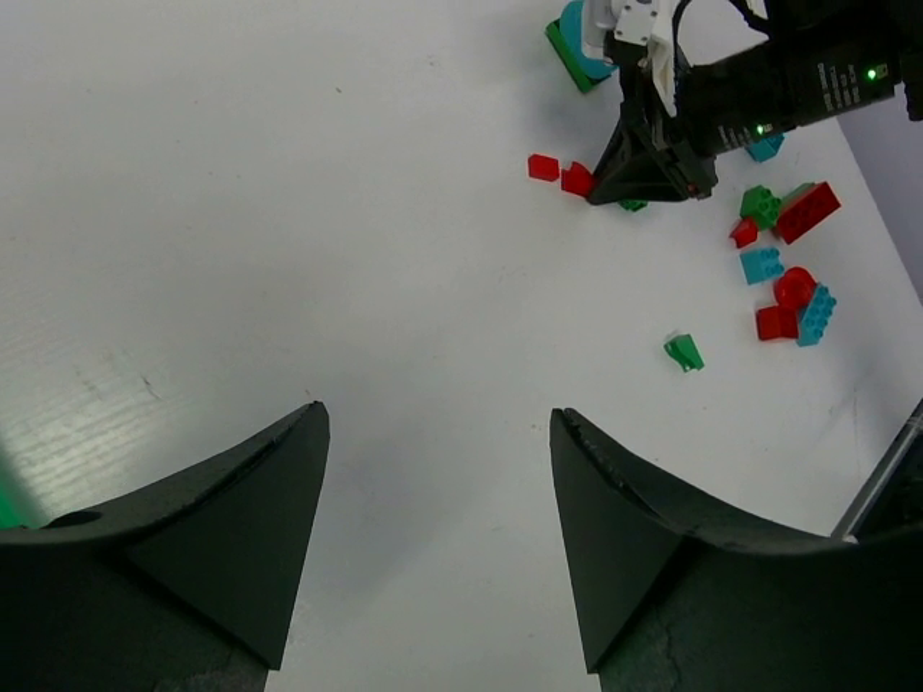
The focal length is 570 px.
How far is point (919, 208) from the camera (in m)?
0.70
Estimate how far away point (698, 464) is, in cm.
48.3
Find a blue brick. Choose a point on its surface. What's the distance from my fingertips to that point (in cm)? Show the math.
Where the fingertips would meet: pixel (437, 416), depth ≈ 14.9 cm
Blue brick: pixel (760, 265), depth ≈ 54.0 cm
Ahead = object depth - fingertip depth = 54.0 - 14.9 = 39.1 cm
Right of the fingertips ≈ 29.6 cm
Down from the fingertips ≈ -9.8 cm
Straight-line distance = sqrt(ahead^2 + right^2 + down^2) = sqrt(39.1^2 + 29.6^2 + (-9.8)^2) = 50.0 cm
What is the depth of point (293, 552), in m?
0.12
